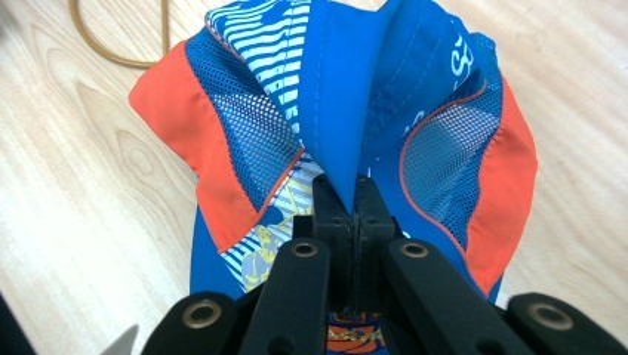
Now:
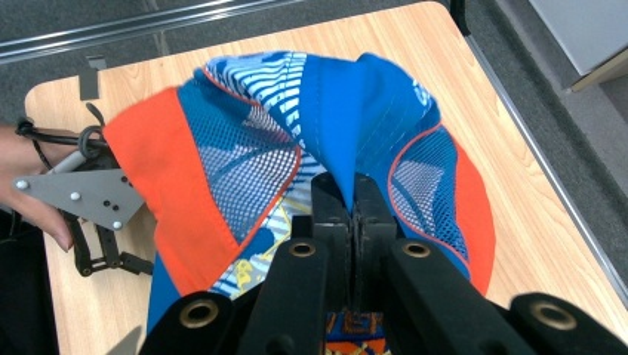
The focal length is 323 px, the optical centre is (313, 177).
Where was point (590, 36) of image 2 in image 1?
out of view
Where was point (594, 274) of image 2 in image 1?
out of view
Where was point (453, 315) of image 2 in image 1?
on the gripper
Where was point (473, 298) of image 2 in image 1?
on the gripper
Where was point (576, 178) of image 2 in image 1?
out of view
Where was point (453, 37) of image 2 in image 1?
out of view
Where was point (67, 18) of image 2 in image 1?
out of view
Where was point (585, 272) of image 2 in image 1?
out of view
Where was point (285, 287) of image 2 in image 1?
on the gripper
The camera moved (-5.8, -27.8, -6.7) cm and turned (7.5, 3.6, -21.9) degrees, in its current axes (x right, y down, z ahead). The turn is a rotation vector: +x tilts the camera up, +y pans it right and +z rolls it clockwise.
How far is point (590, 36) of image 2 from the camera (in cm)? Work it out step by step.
Same point in image 1: out of view, so can't triangulate
Depth by eye ≈ 113.2 cm
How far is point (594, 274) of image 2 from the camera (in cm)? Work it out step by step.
Same point in image 1: out of view, so can't triangulate
Depth by eye ≈ 39.6 cm
